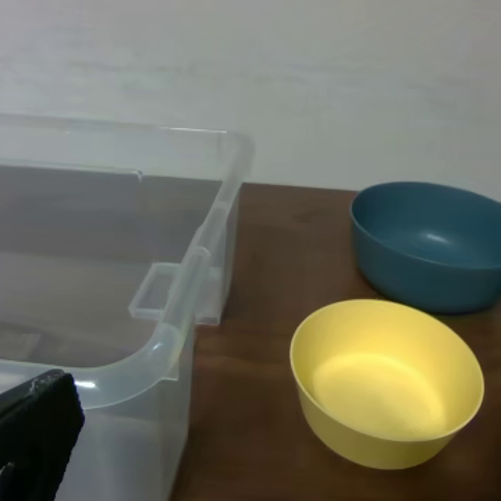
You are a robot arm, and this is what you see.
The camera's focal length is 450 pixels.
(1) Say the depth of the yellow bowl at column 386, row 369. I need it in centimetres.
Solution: Approximately 33.0 cm.
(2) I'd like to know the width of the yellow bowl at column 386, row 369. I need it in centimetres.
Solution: Approximately 11.5 cm.
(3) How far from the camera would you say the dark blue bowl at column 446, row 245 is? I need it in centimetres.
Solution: Approximately 48.8 cm.
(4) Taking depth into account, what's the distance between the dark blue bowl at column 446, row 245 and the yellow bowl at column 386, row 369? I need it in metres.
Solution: Approximately 0.208 m.
